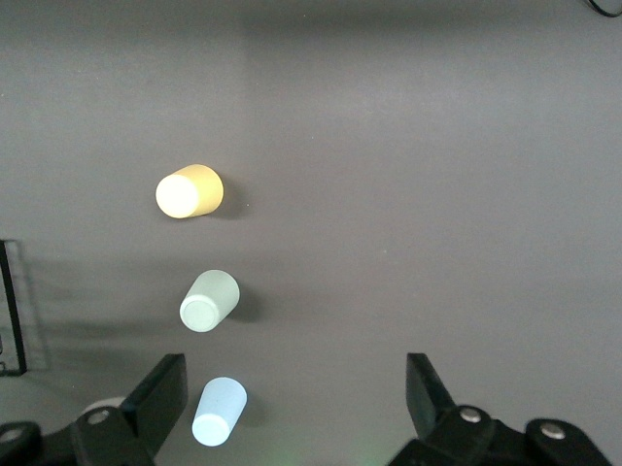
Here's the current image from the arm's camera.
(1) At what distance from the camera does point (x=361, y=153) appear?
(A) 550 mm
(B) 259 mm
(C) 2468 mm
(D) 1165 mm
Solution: A
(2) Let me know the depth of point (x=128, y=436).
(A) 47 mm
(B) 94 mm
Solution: B
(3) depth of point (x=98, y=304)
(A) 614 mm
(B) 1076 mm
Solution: A
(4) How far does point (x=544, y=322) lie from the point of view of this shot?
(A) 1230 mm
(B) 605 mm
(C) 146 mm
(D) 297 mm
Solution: B
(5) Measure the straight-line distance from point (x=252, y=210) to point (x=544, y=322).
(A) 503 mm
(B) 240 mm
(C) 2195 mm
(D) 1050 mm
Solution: A
